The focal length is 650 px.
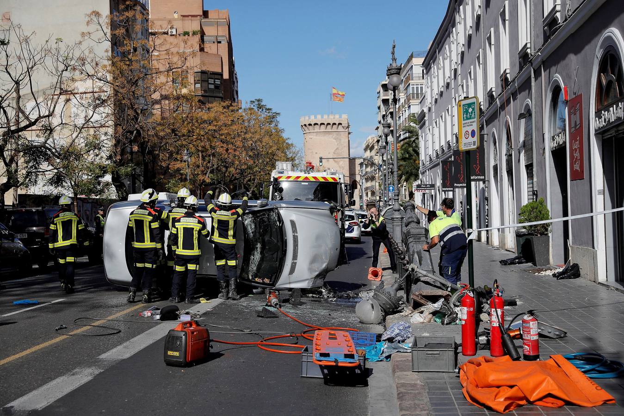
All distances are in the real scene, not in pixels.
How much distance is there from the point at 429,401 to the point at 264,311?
16.4 feet

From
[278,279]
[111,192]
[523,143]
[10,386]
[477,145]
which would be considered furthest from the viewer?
[111,192]

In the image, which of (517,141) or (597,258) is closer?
(597,258)

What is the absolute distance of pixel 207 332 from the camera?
6.85 m

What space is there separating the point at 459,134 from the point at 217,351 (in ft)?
12.7

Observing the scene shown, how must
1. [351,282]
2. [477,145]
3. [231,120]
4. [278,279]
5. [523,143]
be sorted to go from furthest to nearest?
1. [231,120]
2. [523,143]
3. [351,282]
4. [278,279]
5. [477,145]

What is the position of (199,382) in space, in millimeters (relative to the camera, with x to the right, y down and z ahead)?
(-1048, 1632, 6016)

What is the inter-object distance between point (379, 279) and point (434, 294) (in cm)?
233

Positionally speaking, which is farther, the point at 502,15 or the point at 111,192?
the point at 111,192

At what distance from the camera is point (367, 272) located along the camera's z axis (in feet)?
57.3

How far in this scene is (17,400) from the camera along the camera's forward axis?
539cm

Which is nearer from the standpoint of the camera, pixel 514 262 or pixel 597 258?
pixel 597 258

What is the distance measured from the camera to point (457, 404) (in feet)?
16.5

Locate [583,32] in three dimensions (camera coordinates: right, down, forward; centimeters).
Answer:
(556, -360, 1323)

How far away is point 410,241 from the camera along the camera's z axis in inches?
455

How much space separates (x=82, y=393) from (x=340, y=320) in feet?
15.5

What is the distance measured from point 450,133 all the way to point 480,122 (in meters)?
8.56

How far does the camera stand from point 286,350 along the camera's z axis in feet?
24.7

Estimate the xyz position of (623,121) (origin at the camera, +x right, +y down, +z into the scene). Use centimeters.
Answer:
(520, -144, 1077)

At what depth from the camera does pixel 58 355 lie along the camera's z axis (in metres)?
7.11

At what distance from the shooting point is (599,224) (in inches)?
485

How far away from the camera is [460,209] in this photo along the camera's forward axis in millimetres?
34938

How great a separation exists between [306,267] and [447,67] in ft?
98.0
